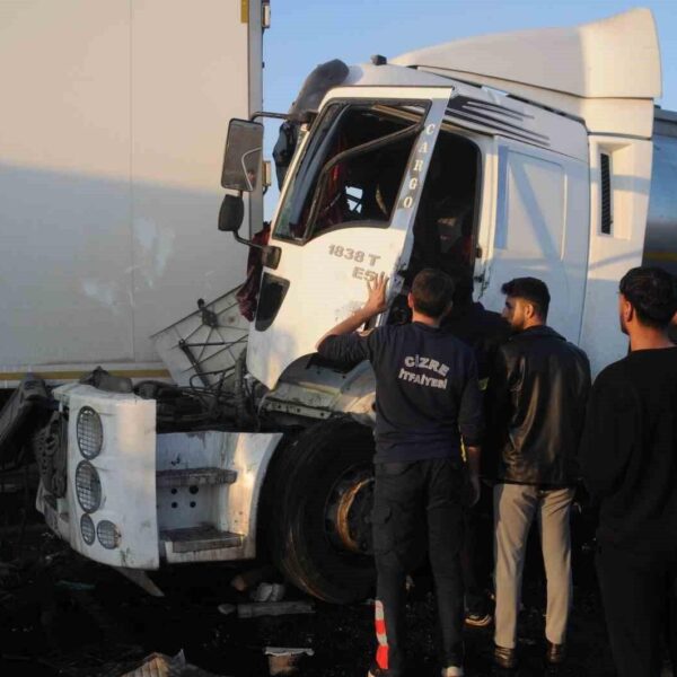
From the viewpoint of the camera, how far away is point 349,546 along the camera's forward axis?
4.45 metres

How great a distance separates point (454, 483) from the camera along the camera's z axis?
3.62m

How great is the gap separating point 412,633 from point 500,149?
8.73 ft

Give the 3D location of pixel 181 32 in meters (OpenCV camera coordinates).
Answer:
(-1.06, -2.06, 5.83)

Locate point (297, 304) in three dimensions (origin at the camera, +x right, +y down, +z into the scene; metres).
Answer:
(-0.22, -0.19, 4.66)

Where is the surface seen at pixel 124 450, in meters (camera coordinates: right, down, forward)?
(-0.99, 0.52, 4.02)

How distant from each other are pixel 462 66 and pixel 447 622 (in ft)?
11.0

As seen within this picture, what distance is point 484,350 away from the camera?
14.6 feet

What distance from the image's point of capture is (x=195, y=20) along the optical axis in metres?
5.83

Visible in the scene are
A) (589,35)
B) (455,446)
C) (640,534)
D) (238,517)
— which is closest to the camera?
(640,534)

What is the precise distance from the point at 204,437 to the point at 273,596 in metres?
0.98

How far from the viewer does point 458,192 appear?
517 centimetres

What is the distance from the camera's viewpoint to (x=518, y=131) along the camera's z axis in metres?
5.00

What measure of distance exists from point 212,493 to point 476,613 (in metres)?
1.51

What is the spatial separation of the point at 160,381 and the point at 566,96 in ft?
10.5

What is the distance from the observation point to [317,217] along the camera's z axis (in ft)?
15.6

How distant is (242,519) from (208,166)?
263cm

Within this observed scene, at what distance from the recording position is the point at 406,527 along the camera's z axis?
3.58 meters

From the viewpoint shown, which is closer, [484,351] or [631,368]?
[631,368]

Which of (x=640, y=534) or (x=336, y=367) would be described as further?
(x=336, y=367)

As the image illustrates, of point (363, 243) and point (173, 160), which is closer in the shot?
point (363, 243)

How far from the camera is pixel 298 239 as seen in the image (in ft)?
15.7

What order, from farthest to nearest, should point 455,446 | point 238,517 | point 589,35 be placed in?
point 589,35, point 238,517, point 455,446
